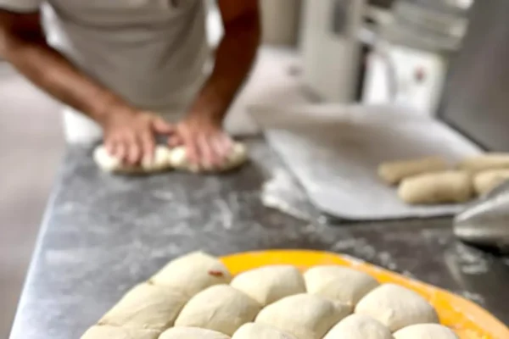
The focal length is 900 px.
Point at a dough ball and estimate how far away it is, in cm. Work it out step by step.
Pixel: (146, 308)
Endpoints: (99, 320), (187, 299)
Size in pixels = √((187 - 99)² + (320 - 299)²) = 90 px
Physical size ≈ 9.5 cm
Distance = focal length · physical size / size in pixels = 900 · 9.5 / 90 = 95.0 cm
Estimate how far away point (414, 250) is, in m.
1.12
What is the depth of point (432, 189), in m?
1.21
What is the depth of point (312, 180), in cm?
126.7
